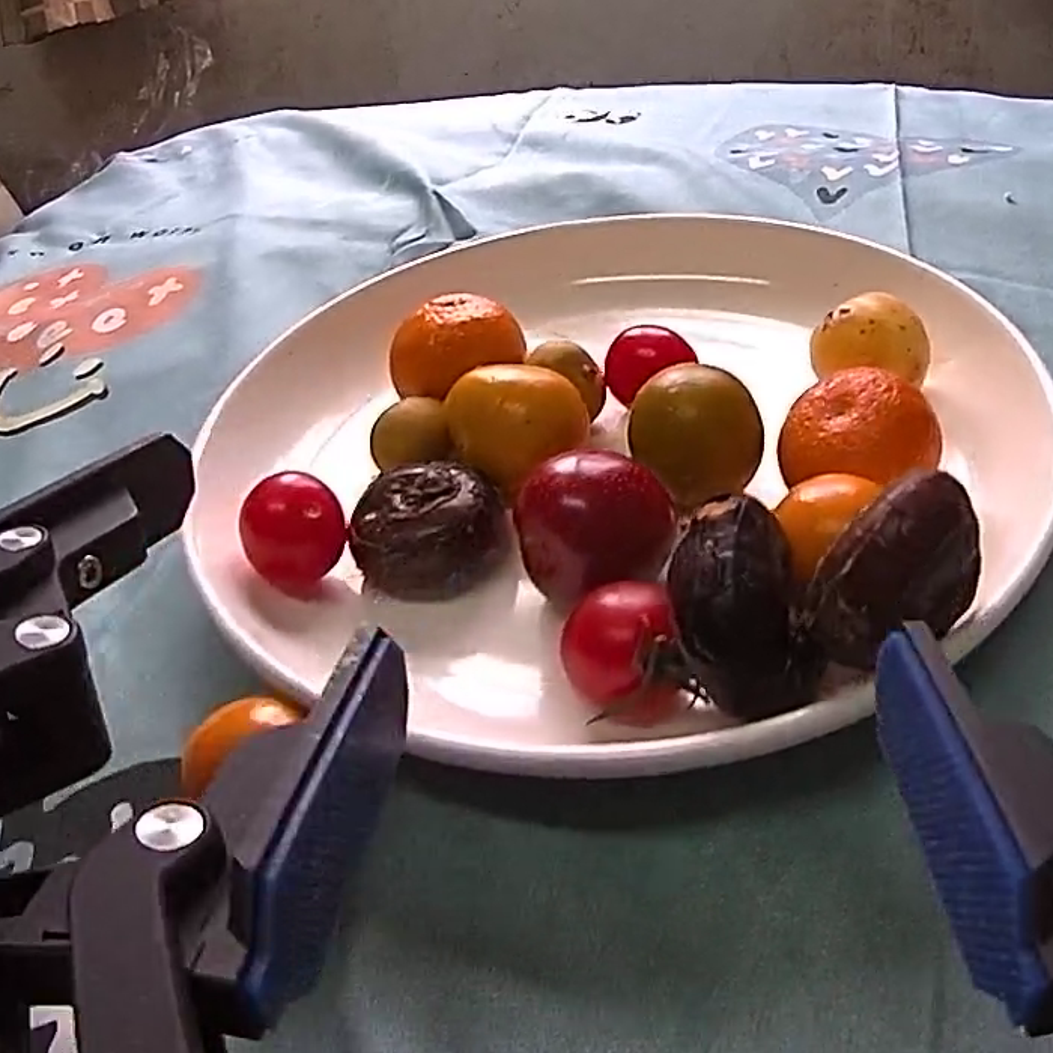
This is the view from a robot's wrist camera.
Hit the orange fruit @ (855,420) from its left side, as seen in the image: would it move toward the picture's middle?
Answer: no
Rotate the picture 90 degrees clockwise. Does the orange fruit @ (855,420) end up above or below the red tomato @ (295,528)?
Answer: below
